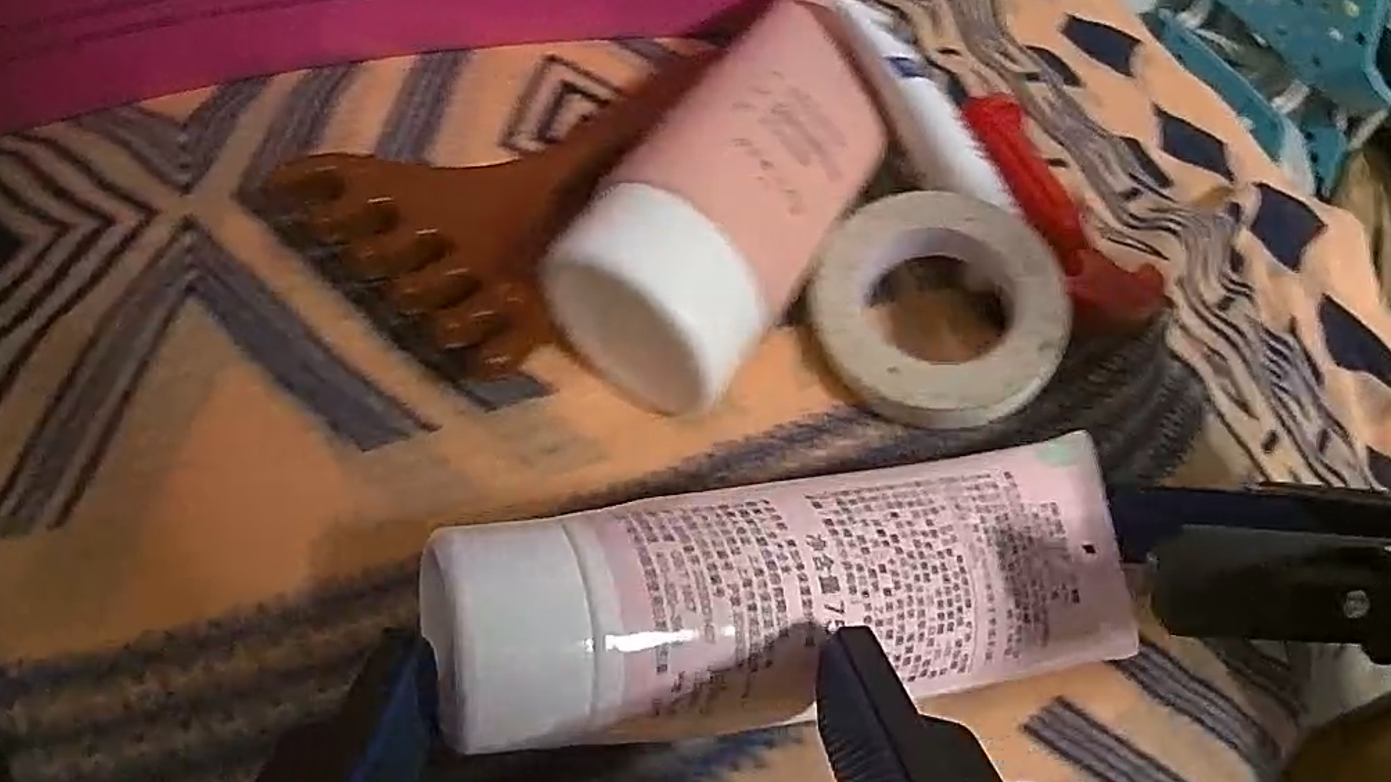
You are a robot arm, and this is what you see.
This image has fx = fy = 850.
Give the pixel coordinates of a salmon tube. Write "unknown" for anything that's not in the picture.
(739, 174)

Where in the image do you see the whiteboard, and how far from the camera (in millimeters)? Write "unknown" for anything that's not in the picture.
unknown

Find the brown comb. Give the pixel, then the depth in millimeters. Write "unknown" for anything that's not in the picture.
(434, 229), 166 mm

